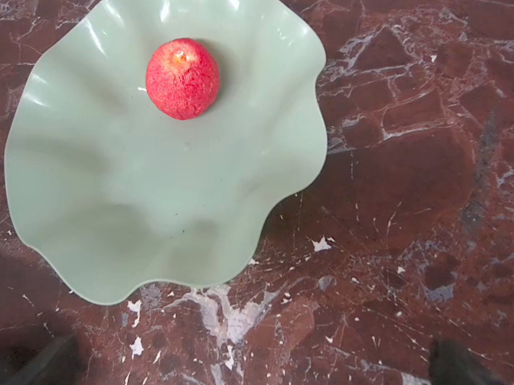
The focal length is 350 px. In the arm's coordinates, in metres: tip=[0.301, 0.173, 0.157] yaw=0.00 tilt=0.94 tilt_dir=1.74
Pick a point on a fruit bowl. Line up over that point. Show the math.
Fruit bowl: pixel (141, 197)
Where the gripper would land: (297, 342)
Offset right in the image ≈ -0.117 m
Offset up in the image ≈ 0.097 m
Image right, in the arm's axes = (cos(yaw), sin(yaw)) = (cos(0.00), sin(0.00)) = (1.000, 0.000)
Image up, in the arm's axes = (-sin(yaw), cos(yaw)) = (0.000, 1.000)
Move = offset right × image right + offset up × image up = -0.117 × (1.000, 0.000) + 0.097 × (0.000, 1.000) = (-0.117, 0.097) m
Target = tip + move = (0.301, 0.173) + (-0.117, 0.097) = (0.184, 0.270) m
Distance to move = √((-0.117)² + 0.097²) = 0.152 m
Lined up to begin with (within 0.02 m)? 0.152 ≥ 0.02, so no
